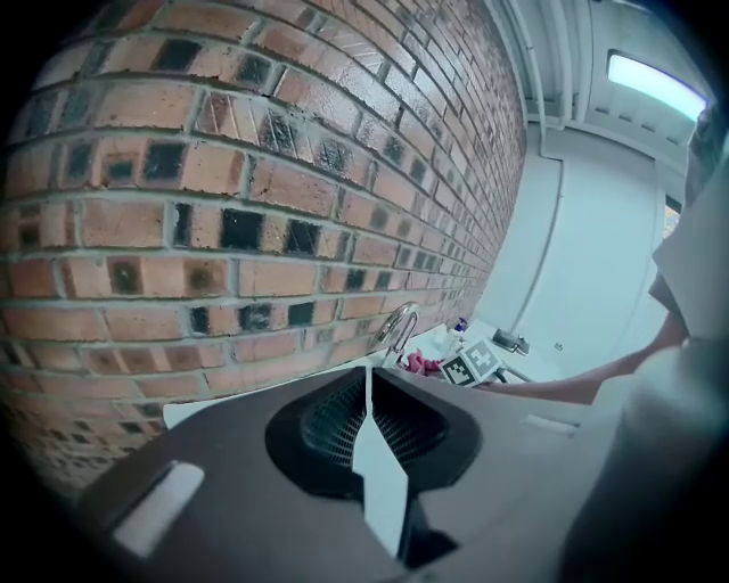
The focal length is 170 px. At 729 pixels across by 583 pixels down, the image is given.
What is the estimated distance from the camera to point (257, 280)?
0.20 meters

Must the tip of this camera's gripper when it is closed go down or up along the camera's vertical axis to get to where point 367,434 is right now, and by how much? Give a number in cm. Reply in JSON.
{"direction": "down", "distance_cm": 25.9}

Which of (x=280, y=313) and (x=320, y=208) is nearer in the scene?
(x=320, y=208)

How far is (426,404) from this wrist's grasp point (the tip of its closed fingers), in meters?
0.05

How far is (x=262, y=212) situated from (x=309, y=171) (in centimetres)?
7.6

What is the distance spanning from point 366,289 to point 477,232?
632mm

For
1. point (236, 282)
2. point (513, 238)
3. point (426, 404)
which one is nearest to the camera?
point (426, 404)

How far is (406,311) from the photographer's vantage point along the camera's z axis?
0.32 m

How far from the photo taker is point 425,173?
1.017 feet

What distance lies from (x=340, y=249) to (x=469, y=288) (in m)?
0.95

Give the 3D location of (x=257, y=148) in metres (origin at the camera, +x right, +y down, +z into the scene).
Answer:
(-0.116, -0.151, 0.136)

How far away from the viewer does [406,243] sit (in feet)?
1.21

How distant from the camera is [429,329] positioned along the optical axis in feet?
2.47

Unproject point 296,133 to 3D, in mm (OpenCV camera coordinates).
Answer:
(-81, -181, 152)

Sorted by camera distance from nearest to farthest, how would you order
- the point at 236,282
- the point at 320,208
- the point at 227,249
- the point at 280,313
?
the point at 227,249
the point at 236,282
the point at 320,208
the point at 280,313

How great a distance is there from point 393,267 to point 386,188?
165mm

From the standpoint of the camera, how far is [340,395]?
0.08 metres

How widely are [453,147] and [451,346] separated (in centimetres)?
69.2

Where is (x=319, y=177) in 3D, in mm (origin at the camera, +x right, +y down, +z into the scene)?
(-60, -144, 195)

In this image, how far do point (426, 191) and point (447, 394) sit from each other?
38.7 centimetres

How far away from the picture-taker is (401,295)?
1.491 feet

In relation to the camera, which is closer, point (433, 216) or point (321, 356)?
point (321, 356)

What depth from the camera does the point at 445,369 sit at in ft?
0.95

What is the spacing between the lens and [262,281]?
0.688 ft

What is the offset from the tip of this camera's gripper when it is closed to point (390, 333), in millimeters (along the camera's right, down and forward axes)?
(36, 28, 196)

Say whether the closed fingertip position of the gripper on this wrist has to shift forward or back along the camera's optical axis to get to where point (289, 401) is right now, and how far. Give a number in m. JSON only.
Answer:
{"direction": "back", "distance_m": 0.044}

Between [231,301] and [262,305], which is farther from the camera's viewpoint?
[262,305]
